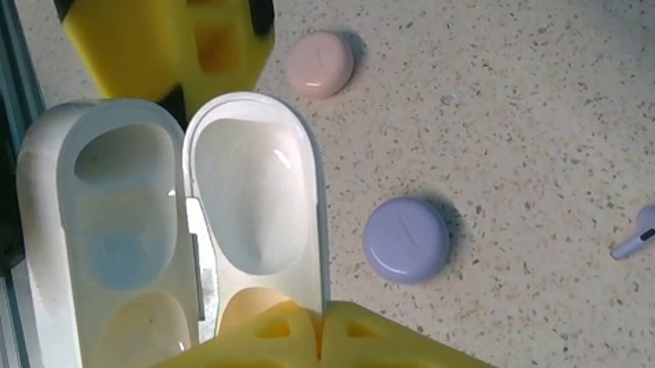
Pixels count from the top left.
**With respect to the picture, does the closed pink case near (321, 62) head down or up to reach the lid?**
Down.

**Is the closed pink case near (321, 62) more than 2 centimeters wide? True or false?**
True.

**If the lid is the reference, is the closed pink case near (321, 62) closer to the camera or farther away?**
Farther.

